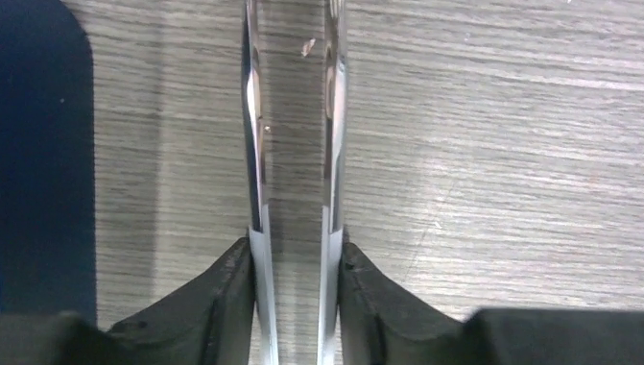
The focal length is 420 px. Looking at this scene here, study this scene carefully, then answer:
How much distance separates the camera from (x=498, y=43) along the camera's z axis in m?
0.132

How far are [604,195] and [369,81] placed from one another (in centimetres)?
9.3

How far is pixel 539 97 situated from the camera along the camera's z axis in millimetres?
138

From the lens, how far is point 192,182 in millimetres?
140

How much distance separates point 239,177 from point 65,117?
0.179 feet

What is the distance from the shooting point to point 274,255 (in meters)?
0.150

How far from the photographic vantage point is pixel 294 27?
0.418 ft

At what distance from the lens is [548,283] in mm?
160

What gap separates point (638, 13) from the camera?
0.132m

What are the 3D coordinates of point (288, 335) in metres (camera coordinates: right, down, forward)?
(-0.013, 0.060, 0.160)

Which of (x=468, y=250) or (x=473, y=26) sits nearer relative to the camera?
(x=473, y=26)

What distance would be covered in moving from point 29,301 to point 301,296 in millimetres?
88

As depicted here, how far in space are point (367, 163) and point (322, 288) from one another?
4.7 centimetres

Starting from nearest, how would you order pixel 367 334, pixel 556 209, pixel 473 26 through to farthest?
pixel 367 334, pixel 473 26, pixel 556 209

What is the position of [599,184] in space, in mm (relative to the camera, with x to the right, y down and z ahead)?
(97, 1, 149)

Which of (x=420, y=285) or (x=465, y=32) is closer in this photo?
(x=465, y=32)

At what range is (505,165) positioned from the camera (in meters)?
0.145
